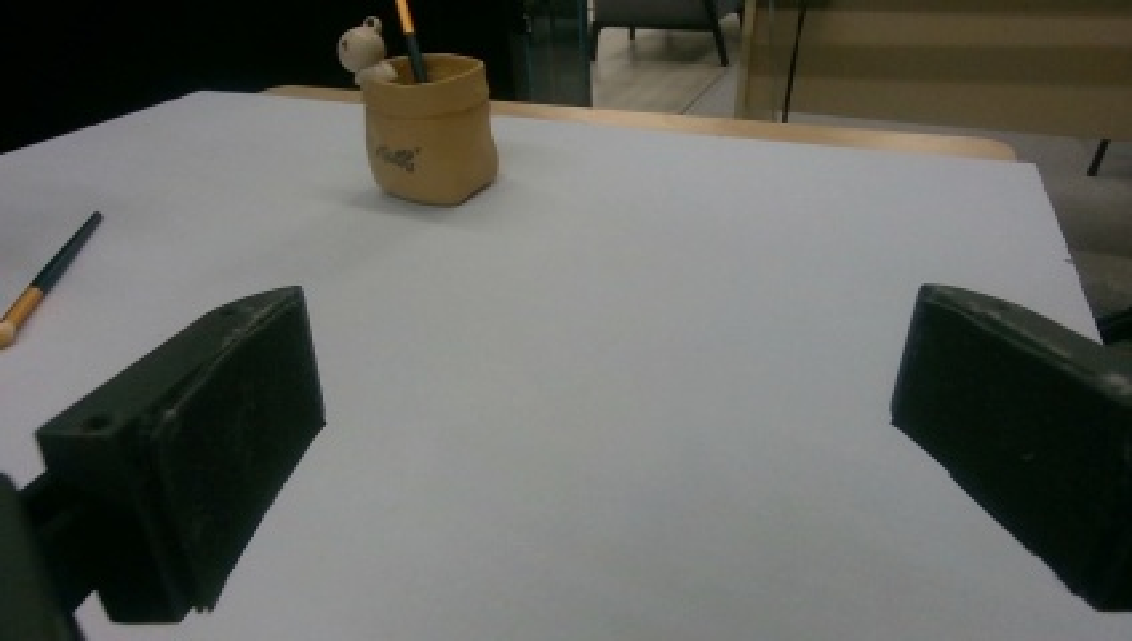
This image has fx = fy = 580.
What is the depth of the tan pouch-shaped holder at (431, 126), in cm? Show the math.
True size: about 7.7 cm
Edges: (368, 136), (490, 125)
Size in the image = sqrt((490 - 368)^2 + (136 - 125)^2) = 122 px
Distance = focal length * true size / size in the image = 580 * 7.7 / 122 = 36.6 cm
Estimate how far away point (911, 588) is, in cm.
15.6
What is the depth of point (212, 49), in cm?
129.6
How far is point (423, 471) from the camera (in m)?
0.205
